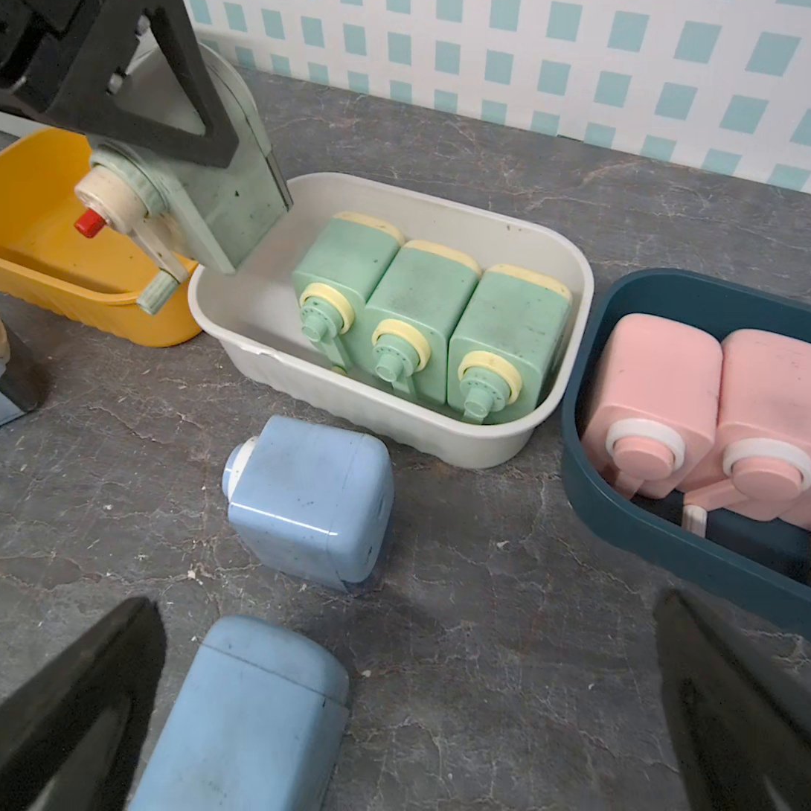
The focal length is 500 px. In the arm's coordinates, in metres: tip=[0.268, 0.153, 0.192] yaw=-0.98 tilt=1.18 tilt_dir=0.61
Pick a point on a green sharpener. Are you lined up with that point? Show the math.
Green sharpener: pixel (233, 215)
Where the gripper would land if it went straight down: (418, 741)
Gap right in the image ≈ -0.088 m
Gap up in the image ≈ 0.188 m
Image right, in the arm's axes = (cos(yaw), sin(yaw)) = (cos(-0.98), sin(-0.98)) = (0.557, -0.830)
Image up, in the arm's axes = (-sin(yaw), cos(yaw)) = (0.830, 0.557)
Move = gap right × image right + gap up × image up = -0.088 × (0.557, -0.830) + 0.188 × (0.830, 0.557) = (0.107, 0.178) m
Target = tip + move = (0.268, 0.153) + (0.107, 0.178) = (0.375, 0.331) m
Distance to move = √(0.107² + 0.178²) = 0.208 m
Lined up (within 0.02 m)? 0.208 ≥ 0.02, so no
